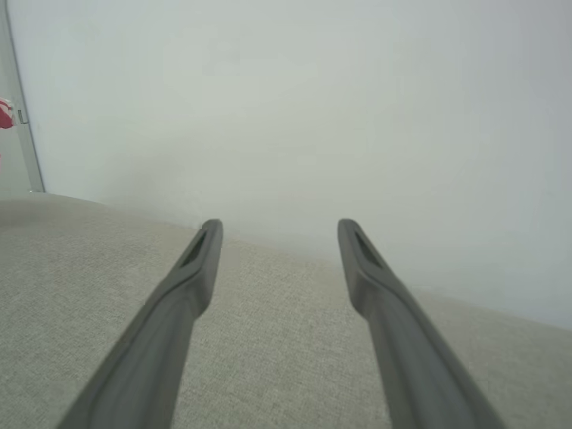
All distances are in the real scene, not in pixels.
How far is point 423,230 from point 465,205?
0.070 meters

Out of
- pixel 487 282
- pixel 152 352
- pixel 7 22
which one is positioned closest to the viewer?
pixel 152 352

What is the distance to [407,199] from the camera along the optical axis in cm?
46.1

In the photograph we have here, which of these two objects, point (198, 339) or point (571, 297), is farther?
point (571, 297)

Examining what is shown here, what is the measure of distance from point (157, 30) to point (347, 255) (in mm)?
635

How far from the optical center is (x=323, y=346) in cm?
22.9

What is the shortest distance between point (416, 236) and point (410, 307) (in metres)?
0.441

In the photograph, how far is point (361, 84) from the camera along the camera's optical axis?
438 mm

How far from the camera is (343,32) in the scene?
0.426m

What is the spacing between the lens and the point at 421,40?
0.395 m

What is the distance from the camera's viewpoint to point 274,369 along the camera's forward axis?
8.04 inches

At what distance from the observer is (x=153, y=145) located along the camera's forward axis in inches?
24.27

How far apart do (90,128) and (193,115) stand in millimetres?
316

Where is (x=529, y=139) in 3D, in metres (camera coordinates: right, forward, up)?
(0.326, 0.383, 0.101)

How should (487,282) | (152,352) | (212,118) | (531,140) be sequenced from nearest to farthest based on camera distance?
(152,352)
(531,140)
(487,282)
(212,118)

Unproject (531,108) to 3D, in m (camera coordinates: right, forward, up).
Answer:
(0.322, 0.373, 0.138)

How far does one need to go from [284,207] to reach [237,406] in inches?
15.42

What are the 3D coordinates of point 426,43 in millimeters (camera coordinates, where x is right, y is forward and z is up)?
(194, 393, 235)

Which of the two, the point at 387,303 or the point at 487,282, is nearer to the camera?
the point at 387,303

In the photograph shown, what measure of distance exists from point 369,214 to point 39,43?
0.873 metres

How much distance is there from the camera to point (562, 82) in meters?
0.353

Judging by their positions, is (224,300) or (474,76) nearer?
(224,300)

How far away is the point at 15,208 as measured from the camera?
1.380ft
